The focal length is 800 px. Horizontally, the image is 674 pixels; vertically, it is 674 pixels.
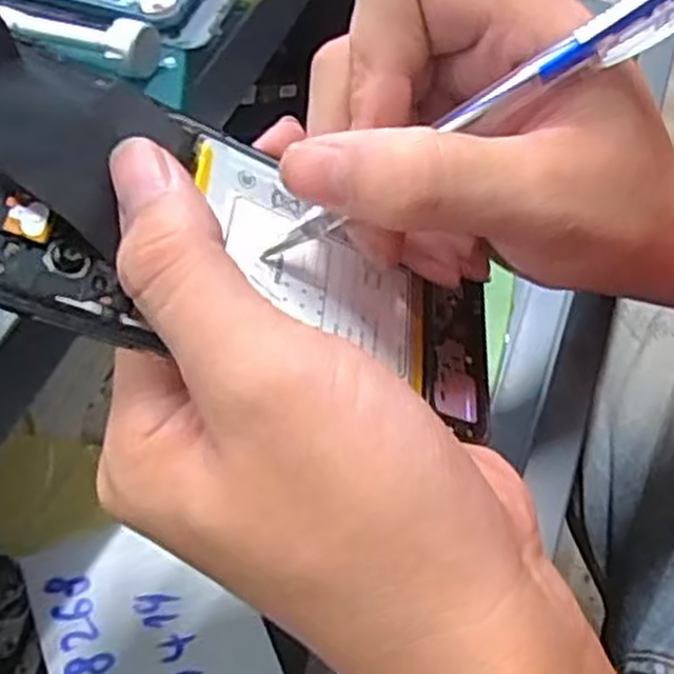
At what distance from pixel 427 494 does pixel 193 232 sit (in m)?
0.076

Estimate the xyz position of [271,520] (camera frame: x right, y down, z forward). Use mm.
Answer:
(-12, 37, 175)

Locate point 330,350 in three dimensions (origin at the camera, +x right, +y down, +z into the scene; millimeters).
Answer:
(0, 2, 179)

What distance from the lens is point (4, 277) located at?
0.183 metres

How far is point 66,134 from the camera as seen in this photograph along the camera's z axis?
0.198 meters

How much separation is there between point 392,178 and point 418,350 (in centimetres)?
6.6

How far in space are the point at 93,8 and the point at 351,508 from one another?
0.717ft

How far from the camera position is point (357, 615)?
0.581ft

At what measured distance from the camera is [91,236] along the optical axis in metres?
0.194

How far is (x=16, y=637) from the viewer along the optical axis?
35.7 cm

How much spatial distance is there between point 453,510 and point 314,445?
0.033 meters

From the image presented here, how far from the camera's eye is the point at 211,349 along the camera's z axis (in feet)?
0.578

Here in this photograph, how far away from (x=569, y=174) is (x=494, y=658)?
114 millimetres

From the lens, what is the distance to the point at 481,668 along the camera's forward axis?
0.172 m

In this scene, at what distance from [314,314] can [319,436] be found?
0.183 feet

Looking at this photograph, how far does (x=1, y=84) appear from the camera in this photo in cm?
19.3

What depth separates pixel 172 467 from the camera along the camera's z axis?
0.192 m

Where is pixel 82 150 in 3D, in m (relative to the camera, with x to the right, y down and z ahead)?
(-0.057, -0.044, 0.199)
